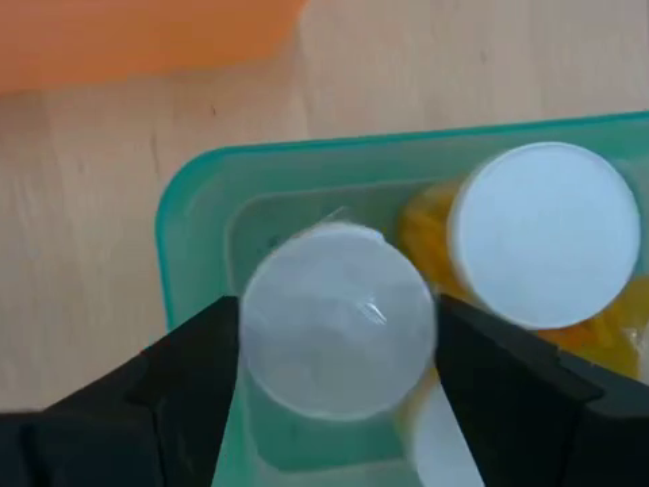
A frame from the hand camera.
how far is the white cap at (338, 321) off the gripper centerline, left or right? Left by 0.2 cm
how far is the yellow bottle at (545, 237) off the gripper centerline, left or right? Right by 4.9 cm
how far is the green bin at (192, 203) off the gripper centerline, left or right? Left by 5.2 cm
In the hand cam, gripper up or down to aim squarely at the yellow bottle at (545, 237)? Up
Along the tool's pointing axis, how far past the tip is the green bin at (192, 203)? Approximately 6.6 cm
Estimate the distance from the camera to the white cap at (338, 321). Approximately 9.4 cm
